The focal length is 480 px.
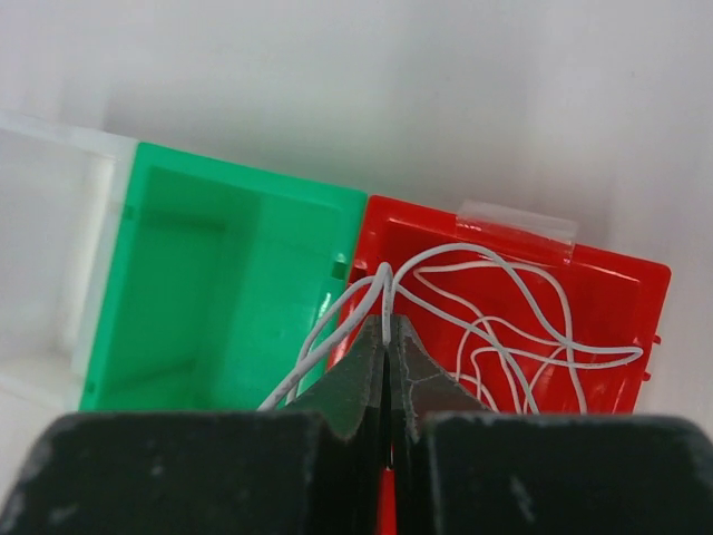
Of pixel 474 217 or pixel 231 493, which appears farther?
pixel 474 217

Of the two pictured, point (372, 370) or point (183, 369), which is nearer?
point (372, 370)

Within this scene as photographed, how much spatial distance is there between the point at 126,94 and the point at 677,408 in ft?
1.27

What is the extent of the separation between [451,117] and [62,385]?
0.965 ft

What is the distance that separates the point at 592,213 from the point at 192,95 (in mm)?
259

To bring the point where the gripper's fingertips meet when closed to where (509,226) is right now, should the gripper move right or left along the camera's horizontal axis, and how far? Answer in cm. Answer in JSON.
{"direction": "right", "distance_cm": 5.0}

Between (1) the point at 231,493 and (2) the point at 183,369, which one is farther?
(2) the point at 183,369

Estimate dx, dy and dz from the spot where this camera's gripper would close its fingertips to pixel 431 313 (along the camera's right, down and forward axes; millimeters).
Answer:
(32, 8, 113)

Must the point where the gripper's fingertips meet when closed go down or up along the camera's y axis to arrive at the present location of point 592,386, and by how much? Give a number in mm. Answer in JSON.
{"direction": "down", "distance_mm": 31}

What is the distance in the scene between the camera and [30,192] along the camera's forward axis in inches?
12.47

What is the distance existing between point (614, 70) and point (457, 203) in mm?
106

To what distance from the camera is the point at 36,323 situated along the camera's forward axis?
1.129 ft

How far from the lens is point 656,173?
235 mm

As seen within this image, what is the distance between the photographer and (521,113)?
257 mm

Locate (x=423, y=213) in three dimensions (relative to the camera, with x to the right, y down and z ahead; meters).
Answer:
(0.028, -0.022, 0.194)

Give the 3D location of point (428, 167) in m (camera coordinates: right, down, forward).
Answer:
(0.041, -0.057, 0.273)

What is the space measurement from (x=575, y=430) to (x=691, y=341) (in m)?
0.25

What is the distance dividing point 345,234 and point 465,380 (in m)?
0.11

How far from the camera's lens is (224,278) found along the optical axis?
0.31 m

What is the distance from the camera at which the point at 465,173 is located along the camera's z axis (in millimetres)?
266

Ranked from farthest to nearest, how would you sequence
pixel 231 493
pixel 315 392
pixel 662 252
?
1. pixel 662 252
2. pixel 315 392
3. pixel 231 493

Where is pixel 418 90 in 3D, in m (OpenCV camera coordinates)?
(0.036, -0.102, 0.275)

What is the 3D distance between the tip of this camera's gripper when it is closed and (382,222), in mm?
62

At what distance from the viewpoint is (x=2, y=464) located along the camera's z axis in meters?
0.37

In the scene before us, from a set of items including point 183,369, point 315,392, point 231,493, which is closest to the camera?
point 231,493

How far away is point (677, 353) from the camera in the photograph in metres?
0.23

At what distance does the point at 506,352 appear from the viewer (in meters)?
0.24
